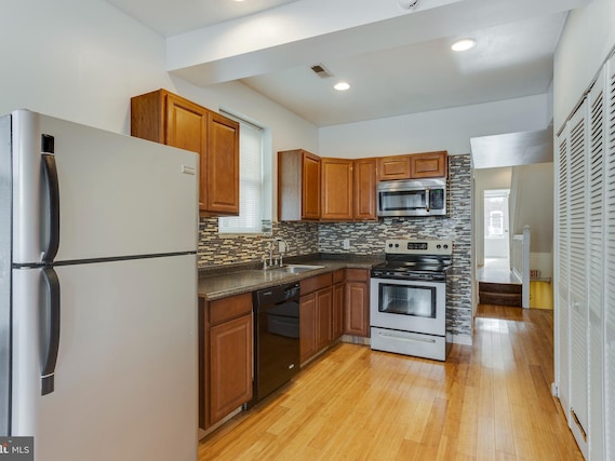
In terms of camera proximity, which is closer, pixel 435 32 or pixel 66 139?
pixel 66 139

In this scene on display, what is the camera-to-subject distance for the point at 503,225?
10.8 meters

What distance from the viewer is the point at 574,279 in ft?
7.03

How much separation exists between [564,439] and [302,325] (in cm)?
201

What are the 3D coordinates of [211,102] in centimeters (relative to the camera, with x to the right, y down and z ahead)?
(-83, -112, 299)

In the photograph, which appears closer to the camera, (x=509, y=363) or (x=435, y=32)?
(x=435, y=32)

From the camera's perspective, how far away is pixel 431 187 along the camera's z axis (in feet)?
13.1

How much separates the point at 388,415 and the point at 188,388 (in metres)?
1.49

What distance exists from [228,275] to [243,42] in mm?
1834

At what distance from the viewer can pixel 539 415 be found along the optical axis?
2.49 metres

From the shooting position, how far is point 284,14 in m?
2.20

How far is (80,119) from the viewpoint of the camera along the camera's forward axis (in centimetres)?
203

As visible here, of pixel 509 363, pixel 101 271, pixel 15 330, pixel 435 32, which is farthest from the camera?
pixel 509 363

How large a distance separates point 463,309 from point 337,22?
11.1 feet

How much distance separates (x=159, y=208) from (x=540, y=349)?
421 centimetres

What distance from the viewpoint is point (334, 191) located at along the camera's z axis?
4.31 metres

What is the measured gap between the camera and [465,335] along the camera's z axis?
4054 millimetres

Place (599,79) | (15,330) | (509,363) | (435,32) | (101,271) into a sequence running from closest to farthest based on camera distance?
(15,330), (101,271), (599,79), (435,32), (509,363)

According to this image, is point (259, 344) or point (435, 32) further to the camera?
point (259, 344)

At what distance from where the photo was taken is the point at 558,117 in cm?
265

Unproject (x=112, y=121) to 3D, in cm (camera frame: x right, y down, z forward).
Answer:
(-125, -70, 221)

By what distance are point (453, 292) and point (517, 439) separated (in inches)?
79.6

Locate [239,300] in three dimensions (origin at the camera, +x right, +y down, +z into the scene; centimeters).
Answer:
(-47, 49, 239)
